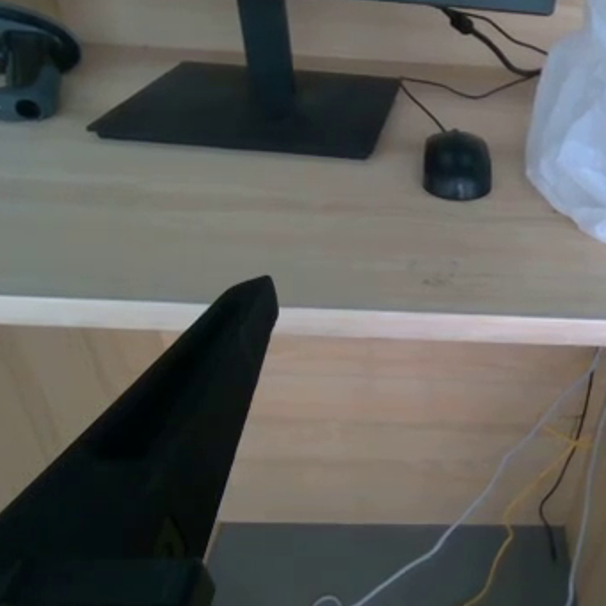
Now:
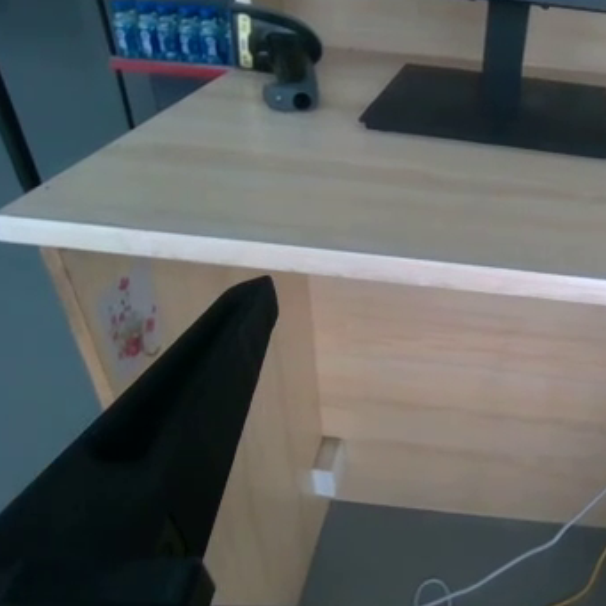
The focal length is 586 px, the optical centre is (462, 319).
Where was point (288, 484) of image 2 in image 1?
hidden
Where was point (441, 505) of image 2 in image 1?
[335, 516]
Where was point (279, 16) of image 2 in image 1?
[18, 13]
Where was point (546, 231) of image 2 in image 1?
[238, 249]
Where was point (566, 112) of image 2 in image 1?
[341, 109]
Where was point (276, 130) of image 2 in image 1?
out of view
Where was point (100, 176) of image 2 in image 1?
out of view
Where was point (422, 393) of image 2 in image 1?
[290, 405]
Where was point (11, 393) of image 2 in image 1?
out of view
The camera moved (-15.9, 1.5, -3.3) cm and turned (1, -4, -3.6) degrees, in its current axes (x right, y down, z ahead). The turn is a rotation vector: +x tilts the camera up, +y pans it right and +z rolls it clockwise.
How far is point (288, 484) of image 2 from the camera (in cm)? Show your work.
In image 1: hidden, so can't triangulate
Depth by eye ≈ 96.7 cm
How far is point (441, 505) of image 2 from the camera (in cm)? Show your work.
In image 1: (335, 516)
Lens distortion: small
Without the rotation = (335, 516) rotated by (-1, 4, 3.6) degrees = (364, 518)
Shift in x = 364 − 441 = -77 px
Pixels from centre = 364 − 462 = -98 px
Depth = (focal length × move right − pixels from centre × move ahead) ÷ shift = (586 × (-15.9) − (-98) × (-3.3)) ÷ (-77) = (-9317.4 − 323.4) ÷ (-77) = -9640.8 ÷ (-77) = 125.2 cm
